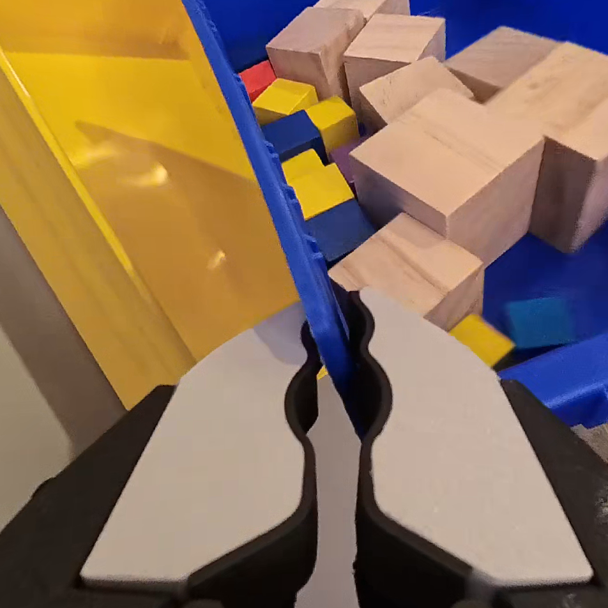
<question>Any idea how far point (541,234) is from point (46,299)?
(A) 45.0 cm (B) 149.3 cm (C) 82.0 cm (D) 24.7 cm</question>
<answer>D</answer>
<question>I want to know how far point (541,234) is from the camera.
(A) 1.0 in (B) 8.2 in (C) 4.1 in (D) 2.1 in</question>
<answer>B</answer>
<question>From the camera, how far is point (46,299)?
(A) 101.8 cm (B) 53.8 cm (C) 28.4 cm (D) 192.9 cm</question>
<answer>C</answer>
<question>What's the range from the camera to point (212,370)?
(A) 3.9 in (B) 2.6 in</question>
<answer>A</answer>
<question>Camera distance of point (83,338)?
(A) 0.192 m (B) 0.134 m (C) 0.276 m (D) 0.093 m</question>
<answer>C</answer>
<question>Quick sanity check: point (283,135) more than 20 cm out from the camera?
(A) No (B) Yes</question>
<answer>B</answer>
